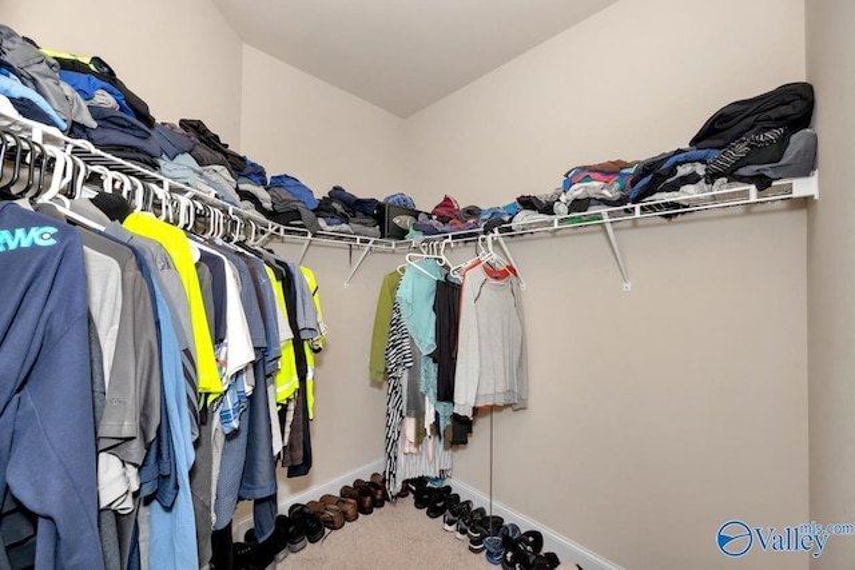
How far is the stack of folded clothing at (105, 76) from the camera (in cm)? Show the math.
Opposite edges: (40, 47), (154, 122)
Actual span across the line of sight ~ 41.2 cm
Span in the image = sqrt((154 - 40)**2 + (122 - 47)**2) = 136 px
Focal length ~ 350 px
Depth = focal length * actual span / span in the image = 350 * 41.2 / 136 = 106.0 cm
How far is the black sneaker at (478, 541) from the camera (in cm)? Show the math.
Opposite edges: (477, 525), (477, 553)
Actual span across the line of sight ~ 15.7 cm
Span in the image = 553 - 525 = 28 px
Depth = focal length * actual span / span in the image = 350 * 15.7 / 28 = 196.2 cm
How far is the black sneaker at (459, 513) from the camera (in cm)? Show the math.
Opposite edges: (459, 494), (447, 531)
Actual span across the line of sight ~ 23.5 cm
Span in the image = sqrt((459 - 447)**2 + (531 - 494)**2) = 39 px
Depth = focal length * actual span / span in the image = 350 * 23.5 / 39 = 210.9 cm
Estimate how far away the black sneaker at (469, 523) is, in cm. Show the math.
Opposite edges: (455, 531), (487, 515)
Actual span across the line of sight ~ 21.2 cm
Span in the image = sqrt((487 - 455)**2 + (531 - 515)**2) = 36 px
Depth = focal length * actual span / span in the image = 350 * 21.2 / 36 = 206.1 cm
